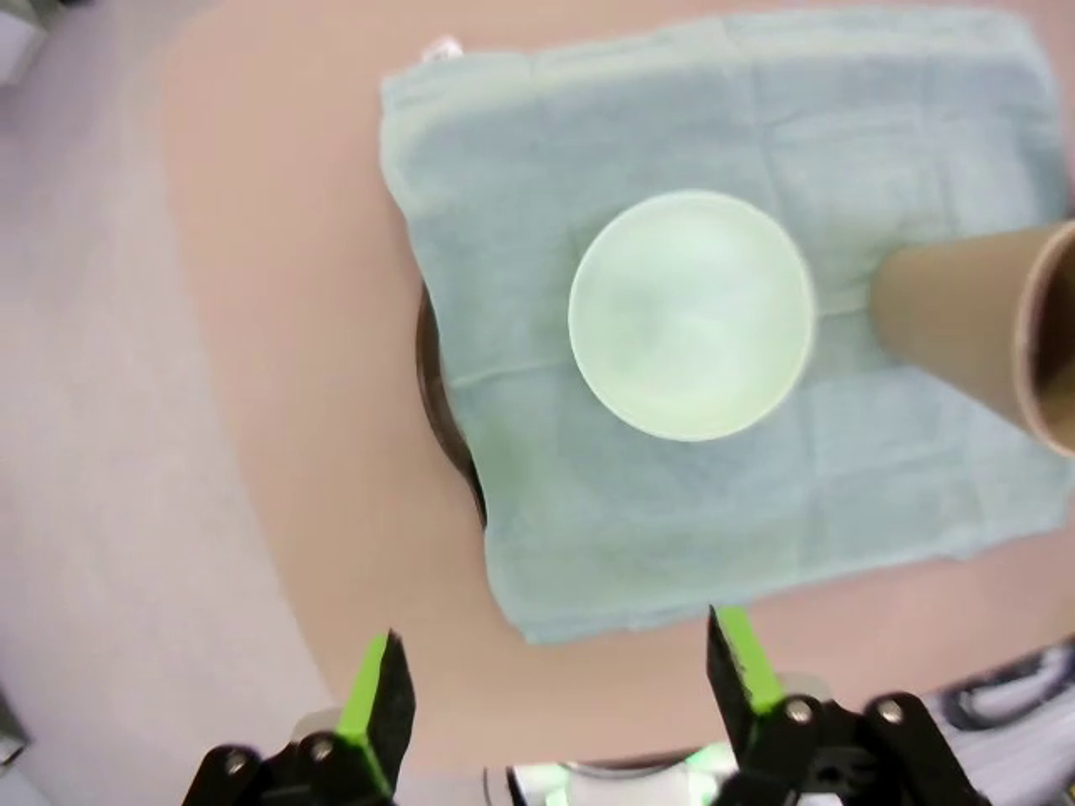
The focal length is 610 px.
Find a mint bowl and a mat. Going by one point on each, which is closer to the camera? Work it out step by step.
Mint bowl: at (692, 313), depth ≈ 30.5 cm
Mat: at (723, 487), depth ≈ 33.9 cm
Comparison: 30.5 < 33.9
Closer to the camera: mint bowl
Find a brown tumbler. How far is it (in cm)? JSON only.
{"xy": [991, 328], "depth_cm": 16.8}
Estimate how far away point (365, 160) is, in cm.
31.1
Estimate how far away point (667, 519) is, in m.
0.34
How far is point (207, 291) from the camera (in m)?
0.33
